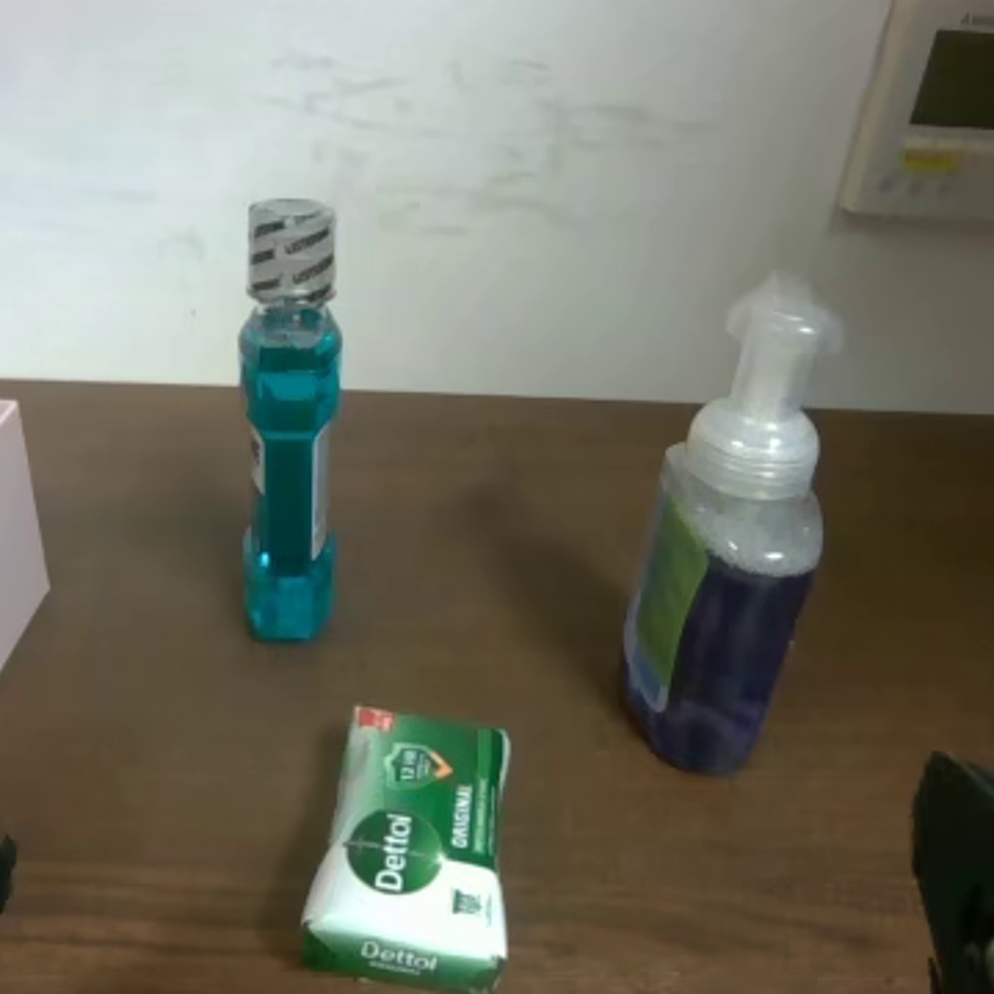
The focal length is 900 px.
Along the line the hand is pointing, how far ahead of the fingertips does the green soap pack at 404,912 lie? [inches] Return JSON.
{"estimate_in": 4.0}

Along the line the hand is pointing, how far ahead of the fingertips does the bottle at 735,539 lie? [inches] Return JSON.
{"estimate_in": 7.5}

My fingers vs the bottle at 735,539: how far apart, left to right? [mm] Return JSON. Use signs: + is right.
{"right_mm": 106}

